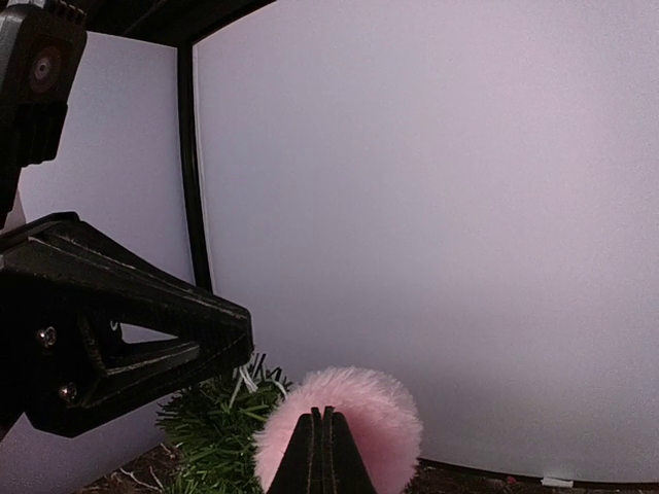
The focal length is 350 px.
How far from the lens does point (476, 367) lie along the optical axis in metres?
0.531

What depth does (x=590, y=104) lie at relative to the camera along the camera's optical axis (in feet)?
1.206

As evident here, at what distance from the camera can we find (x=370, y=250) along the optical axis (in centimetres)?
60.6

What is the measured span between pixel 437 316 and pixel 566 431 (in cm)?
32.7

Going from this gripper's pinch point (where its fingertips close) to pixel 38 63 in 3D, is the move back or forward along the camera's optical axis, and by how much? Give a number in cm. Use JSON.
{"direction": "back", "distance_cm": 2.4}

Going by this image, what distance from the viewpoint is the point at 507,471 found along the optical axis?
0.514 meters

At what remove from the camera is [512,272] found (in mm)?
479

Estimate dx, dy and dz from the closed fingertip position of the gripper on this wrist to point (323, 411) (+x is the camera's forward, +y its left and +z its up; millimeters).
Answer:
(5, -1, 3)

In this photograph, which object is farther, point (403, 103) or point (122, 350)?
point (403, 103)

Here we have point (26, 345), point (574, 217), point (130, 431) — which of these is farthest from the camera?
point (130, 431)

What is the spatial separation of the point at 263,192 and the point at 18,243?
646 millimetres

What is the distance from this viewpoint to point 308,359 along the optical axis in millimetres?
729

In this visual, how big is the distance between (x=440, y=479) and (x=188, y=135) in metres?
0.920

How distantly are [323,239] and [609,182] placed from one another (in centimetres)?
49.3

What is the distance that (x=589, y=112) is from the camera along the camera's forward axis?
371 millimetres

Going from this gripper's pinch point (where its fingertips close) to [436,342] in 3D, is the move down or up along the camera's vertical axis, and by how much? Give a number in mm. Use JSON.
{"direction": "down", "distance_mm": 109}

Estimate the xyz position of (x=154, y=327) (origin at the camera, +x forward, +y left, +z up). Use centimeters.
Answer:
(9.1, 4.7, -2.3)

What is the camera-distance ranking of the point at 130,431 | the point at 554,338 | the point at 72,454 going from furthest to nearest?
the point at 130,431
the point at 72,454
the point at 554,338

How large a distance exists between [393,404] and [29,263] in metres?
0.116

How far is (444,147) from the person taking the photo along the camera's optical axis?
19.88 inches

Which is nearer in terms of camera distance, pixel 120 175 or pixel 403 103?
pixel 403 103

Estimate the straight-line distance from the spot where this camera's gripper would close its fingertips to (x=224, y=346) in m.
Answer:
0.037

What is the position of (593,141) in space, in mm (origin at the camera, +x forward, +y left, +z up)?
(377, -384, 149)

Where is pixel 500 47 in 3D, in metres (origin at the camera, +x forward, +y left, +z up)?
(0.421, -0.270, 0.298)

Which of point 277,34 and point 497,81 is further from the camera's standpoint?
point 277,34

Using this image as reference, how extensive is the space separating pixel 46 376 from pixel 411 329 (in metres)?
0.570

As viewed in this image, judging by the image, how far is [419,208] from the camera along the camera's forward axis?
0.545 metres
